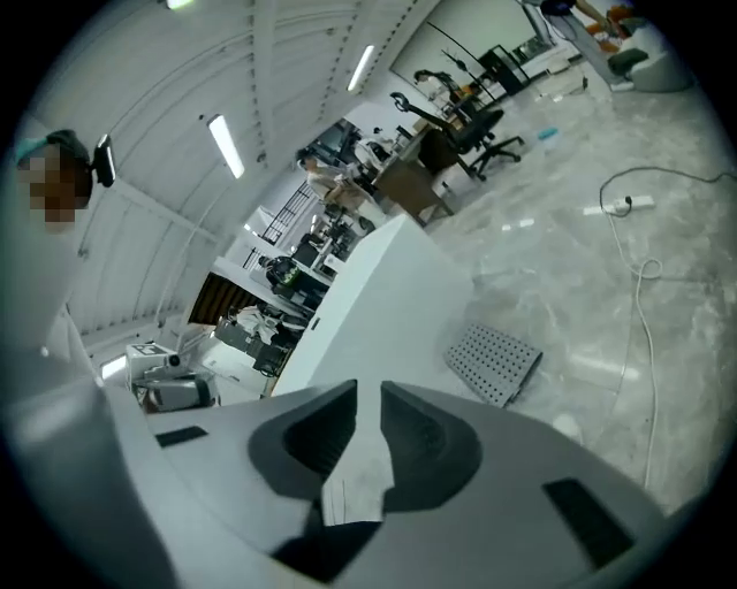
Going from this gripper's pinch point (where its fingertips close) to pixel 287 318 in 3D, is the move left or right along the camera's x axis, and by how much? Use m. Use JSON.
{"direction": "left", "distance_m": 1.152}

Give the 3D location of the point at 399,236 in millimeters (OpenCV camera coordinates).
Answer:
(116, -242, 694)

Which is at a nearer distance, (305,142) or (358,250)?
(358,250)

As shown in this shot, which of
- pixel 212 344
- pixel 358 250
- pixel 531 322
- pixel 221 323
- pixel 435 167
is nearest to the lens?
pixel 531 322

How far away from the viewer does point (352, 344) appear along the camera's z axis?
66.6cm

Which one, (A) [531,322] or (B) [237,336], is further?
(B) [237,336]

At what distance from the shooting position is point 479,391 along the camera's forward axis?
0.550m

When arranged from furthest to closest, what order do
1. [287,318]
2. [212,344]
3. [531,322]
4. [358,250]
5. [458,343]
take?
[212,344] → [287,318] → [358,250] → [458,343] → [531,322]

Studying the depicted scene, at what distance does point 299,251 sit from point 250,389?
4093 mm

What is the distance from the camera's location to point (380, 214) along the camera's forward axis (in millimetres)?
1827

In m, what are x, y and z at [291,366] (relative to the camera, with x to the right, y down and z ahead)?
(-0.536, 0.488, 1.061)

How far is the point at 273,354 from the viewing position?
122.78 inches

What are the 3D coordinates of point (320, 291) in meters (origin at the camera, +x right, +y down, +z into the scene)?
(-0.847, -0.045, 2.833)

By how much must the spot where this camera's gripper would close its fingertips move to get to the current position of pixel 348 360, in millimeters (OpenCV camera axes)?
(-85, 214, 559)

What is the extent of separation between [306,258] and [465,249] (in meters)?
3.219

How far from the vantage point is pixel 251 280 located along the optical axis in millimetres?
3777

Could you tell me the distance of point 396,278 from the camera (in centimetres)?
70.7

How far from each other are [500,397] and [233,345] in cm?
438.2

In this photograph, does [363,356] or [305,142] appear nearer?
[363,356]

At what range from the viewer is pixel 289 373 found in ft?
3.380

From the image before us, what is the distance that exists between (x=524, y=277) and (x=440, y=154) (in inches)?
69.12

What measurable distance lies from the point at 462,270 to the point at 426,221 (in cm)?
132.6

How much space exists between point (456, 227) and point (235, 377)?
6054 mm

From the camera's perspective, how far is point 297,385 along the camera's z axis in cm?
71.5

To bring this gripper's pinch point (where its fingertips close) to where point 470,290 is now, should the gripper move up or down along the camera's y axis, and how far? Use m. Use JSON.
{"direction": "up", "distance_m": 0.075}

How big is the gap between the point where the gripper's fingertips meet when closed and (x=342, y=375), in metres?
0.631

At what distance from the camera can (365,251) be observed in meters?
0.975
